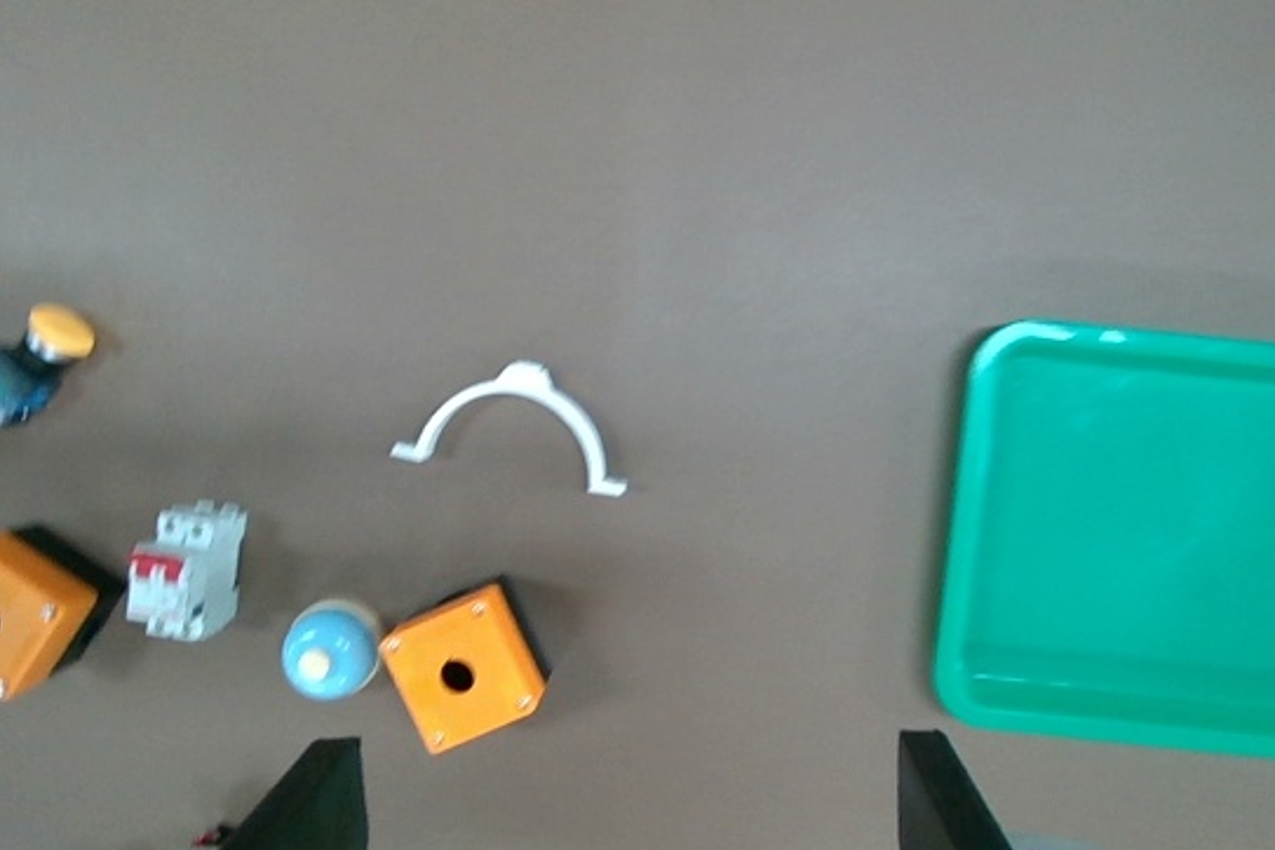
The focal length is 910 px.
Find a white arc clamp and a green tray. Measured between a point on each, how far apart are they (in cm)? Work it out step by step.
White arc clamp: at (527, 379), depth ≈ 58.3 cm
Green tray: at (1193, 543), depth ≈ 59.2 cm
Gap across the image ≈ 44.8 cm
Depth gap = 59.2 - 58.3 = 0.9 cm
Distance = sqrt(gap across the image^2 + depth gap^2) = sqrt(44.8^2 + 0.9^2) = 44.8 cm
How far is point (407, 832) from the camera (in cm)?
62.5
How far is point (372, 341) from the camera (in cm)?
59.8
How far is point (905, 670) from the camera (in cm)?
60.6
